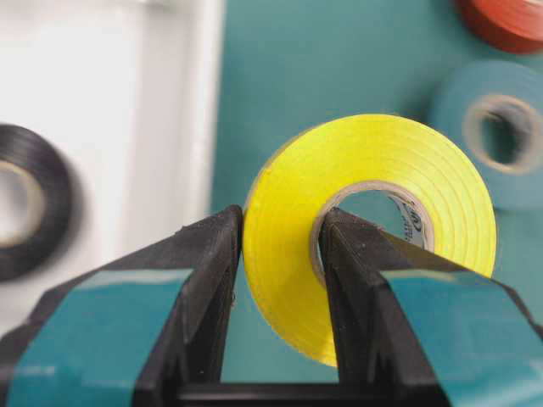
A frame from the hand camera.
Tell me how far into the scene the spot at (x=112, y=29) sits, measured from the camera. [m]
0.261 metres.
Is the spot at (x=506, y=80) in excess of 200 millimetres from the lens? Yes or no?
Yes.
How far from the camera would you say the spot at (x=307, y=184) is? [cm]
14.0 centimetres.
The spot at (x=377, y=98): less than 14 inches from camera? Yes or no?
Yes.
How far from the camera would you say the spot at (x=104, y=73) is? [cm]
25.8 centimetres.
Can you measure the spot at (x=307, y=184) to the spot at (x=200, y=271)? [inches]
2.0 inches.
